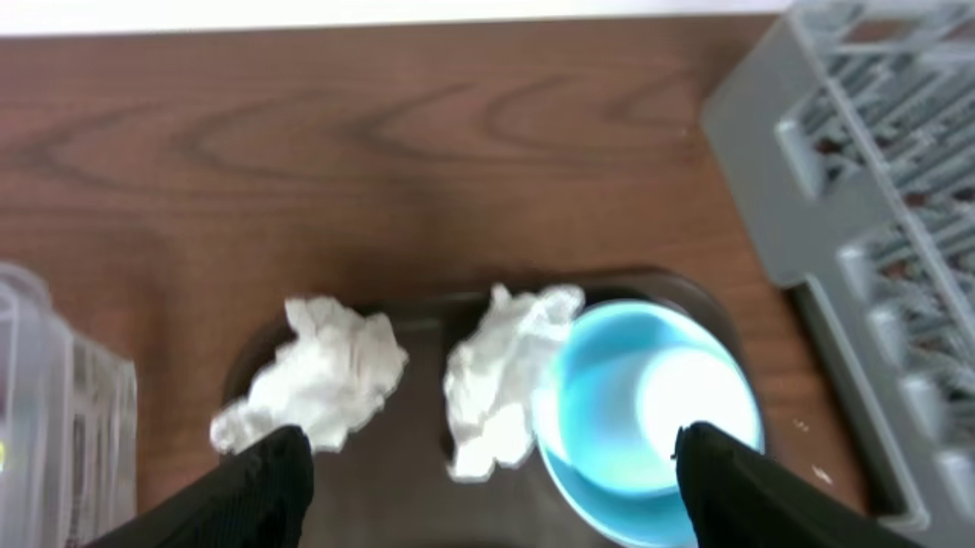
How much left-right adjustment before the fingers are lined up with the tissue at 323,381?
A: right: 80 millimeters B: left: 80 millimeters
B

Determine if the bowl at 648,411 is positioned left of the end effector.
A: Yes B: No
B

Given the gripper's current pointing direction, how far ahead of the fingertips is the bowl at 648,411?
A: 185 millimeters B: 90 millimeters C: 21 millimeters D: 44 millimeters
B

Say the depth of the tissue at 323,381.
A: 237 millimeters B: 57 millimeters C: 484 millimeters D: 116 millimeters
A

